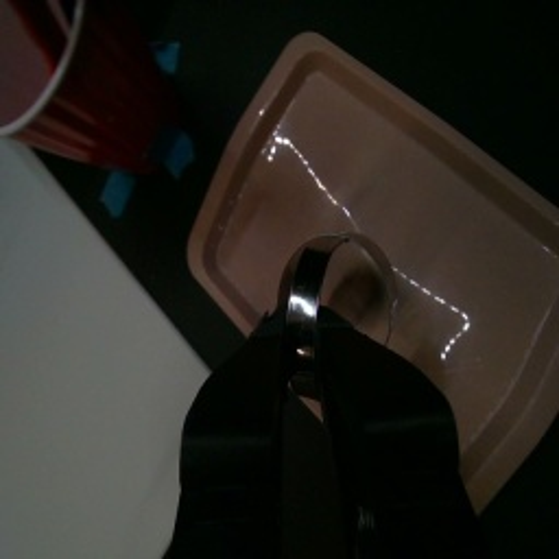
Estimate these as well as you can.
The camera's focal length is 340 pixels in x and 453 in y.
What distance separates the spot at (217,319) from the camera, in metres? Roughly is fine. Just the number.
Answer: 0.26
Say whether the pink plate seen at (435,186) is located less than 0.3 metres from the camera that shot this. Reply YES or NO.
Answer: YES
